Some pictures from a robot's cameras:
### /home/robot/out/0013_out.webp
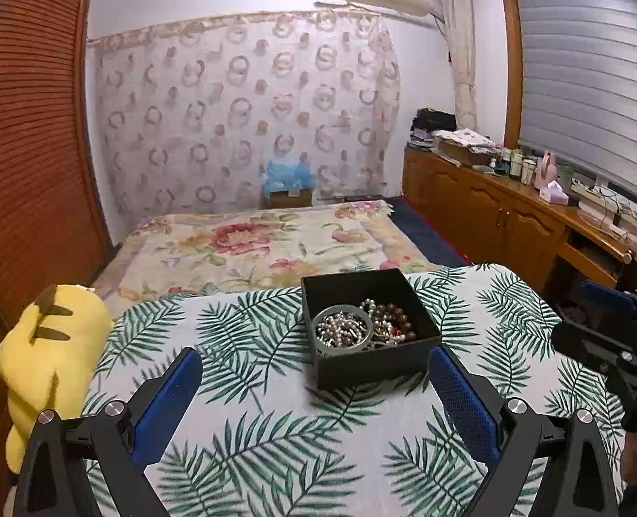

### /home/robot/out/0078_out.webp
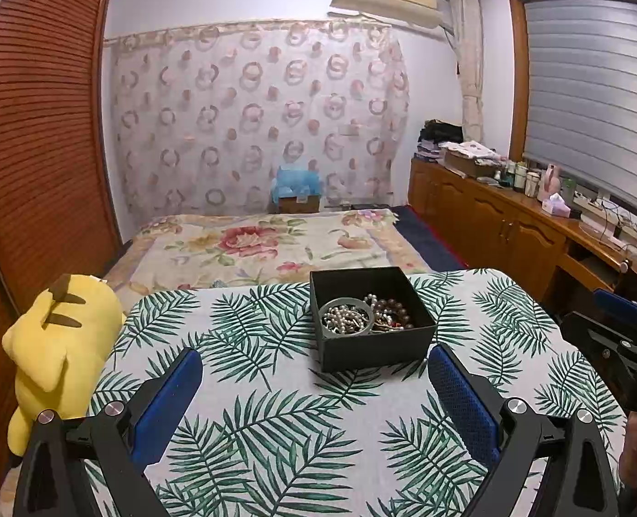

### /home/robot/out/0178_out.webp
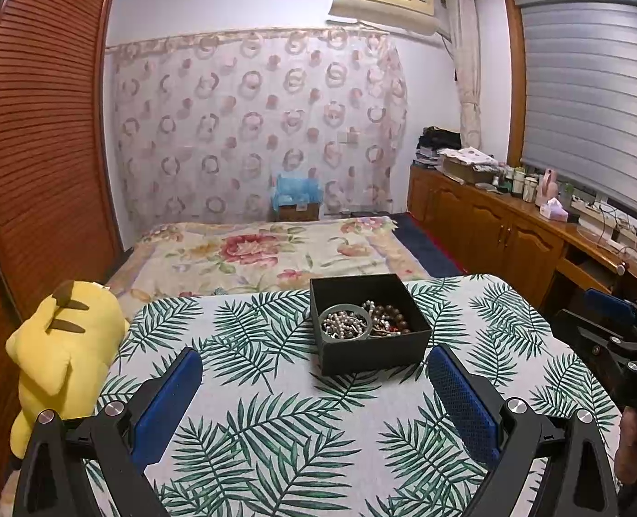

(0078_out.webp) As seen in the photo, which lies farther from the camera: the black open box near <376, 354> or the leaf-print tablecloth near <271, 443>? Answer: black open box
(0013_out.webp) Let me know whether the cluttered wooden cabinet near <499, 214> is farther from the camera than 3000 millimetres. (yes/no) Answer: no
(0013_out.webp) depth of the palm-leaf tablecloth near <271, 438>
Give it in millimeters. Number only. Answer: 218
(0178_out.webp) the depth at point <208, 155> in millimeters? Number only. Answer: 1897
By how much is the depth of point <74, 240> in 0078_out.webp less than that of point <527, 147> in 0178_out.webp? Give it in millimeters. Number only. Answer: 732
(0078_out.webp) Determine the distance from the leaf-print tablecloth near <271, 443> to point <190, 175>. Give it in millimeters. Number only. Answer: 2105
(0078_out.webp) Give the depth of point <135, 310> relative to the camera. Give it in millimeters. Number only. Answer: 370
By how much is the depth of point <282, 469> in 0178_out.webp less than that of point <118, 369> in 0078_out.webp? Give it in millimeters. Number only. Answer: 66
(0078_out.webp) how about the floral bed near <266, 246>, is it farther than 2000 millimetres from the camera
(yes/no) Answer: no
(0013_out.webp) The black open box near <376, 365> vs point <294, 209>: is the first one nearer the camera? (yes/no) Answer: yes
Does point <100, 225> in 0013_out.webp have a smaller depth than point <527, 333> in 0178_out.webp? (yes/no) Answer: no
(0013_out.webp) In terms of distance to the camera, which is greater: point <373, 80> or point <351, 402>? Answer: point <373, 80>
